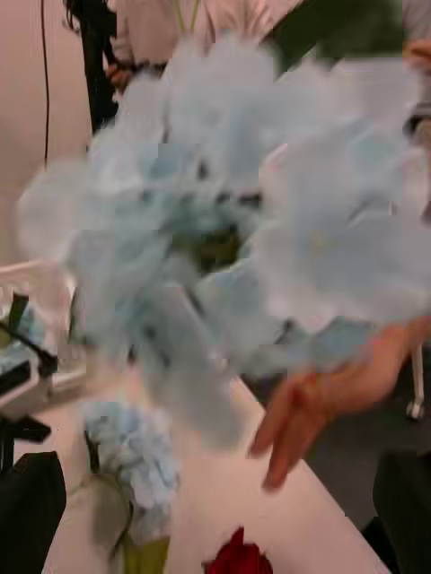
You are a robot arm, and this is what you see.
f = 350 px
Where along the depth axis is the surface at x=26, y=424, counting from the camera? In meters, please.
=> Approximately 0.377 metres.
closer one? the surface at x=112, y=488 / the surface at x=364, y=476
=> The surface at x=112, y=488, I think.
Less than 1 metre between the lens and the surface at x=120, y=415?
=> Yes.
